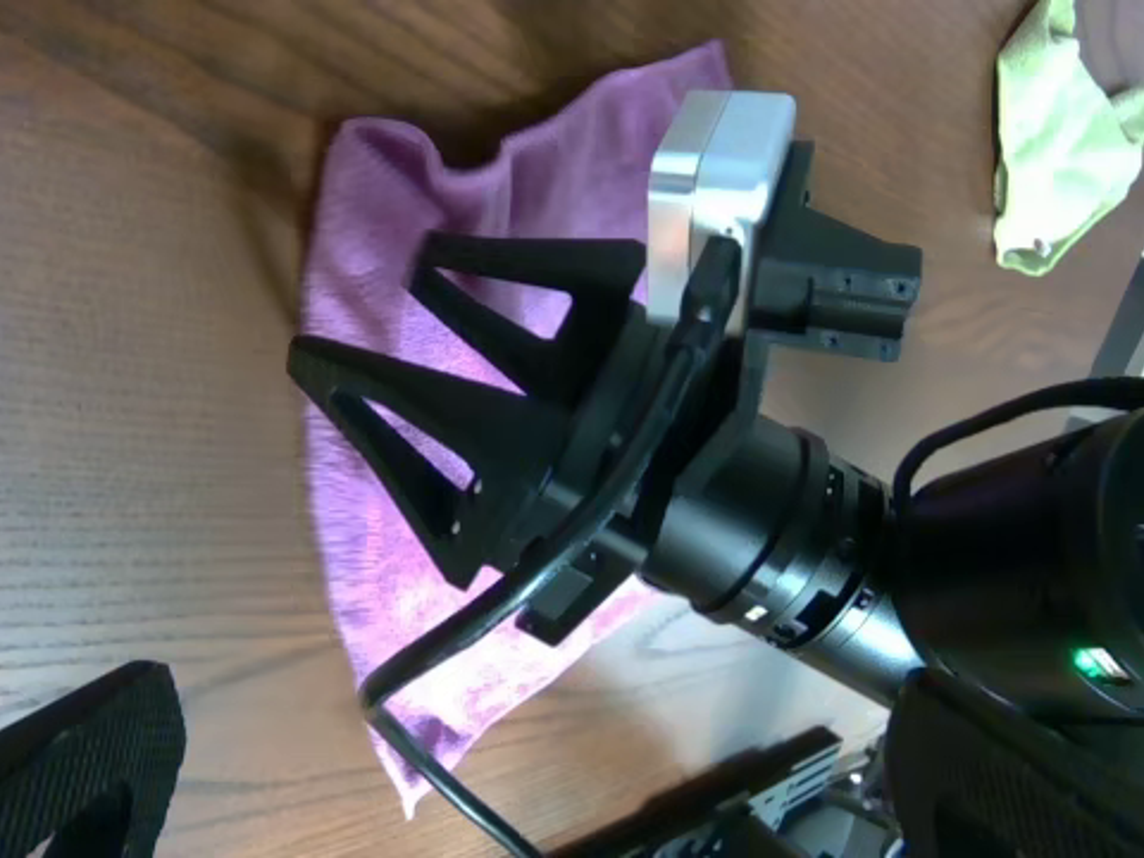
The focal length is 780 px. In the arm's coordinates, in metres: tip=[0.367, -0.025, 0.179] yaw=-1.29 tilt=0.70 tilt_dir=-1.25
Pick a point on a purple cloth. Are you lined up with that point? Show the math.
Purple cloth: at (558, 189)
Where the gripper would land if it went straight down: (111, 331)
Gap right in the image ≈ 0.170 m
Gap up in the image ≈ 0.028 m
Image right, in the arm's axes = (cos(yaw), sin(yaw)) = (cos(-1.29), sin(-1.29)) = (0.277, -0.961)
Image up, in the arm's axes = (-sin(yaw), cos(yaw)) = (0.961, 0.277)
Move = gap right * image right + gap up * image up = 0.170 * (0.277, -0.961) + 0.028 * (0.961, 0.277) = (0.074, -0.156) m
New position = tip + move = (0.367, -0.025) + (0.074, -0.156) = (0.441, -0.181) m
Distance to move = sqrt(0.074^2 + (-0.156)^2) = 0.173 m
Lined up (within 0.02 m)? 0.173 >= 0.02, so no
